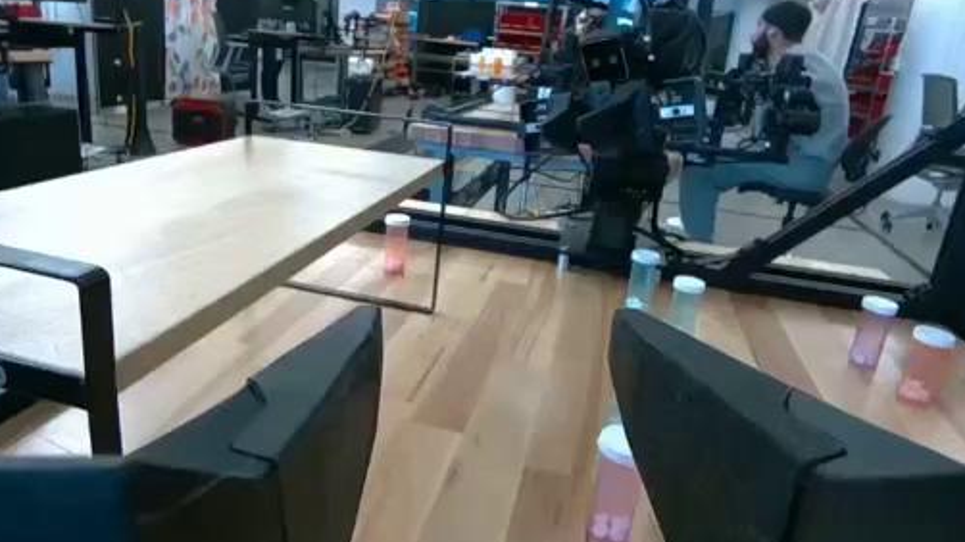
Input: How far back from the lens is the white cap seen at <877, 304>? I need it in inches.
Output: 21.5 inches
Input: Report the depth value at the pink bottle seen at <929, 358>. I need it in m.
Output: 0.486 meters
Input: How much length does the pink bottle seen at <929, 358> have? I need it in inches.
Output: 2.5 inches
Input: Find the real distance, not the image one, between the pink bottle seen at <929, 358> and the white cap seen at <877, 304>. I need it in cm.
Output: 6.9 centimeters
